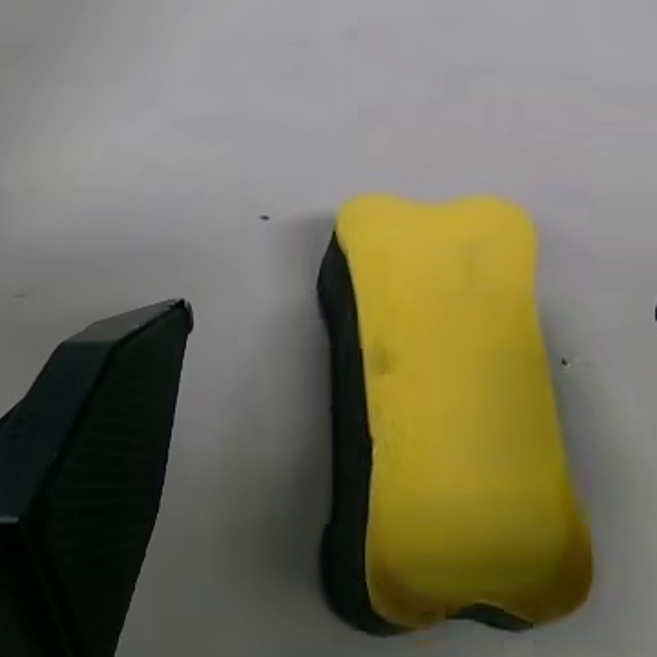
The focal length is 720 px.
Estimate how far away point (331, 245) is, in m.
0.123
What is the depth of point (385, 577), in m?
0.094
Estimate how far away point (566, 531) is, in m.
0.099
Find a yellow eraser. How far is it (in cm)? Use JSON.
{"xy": [453, 407], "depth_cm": 10.6}
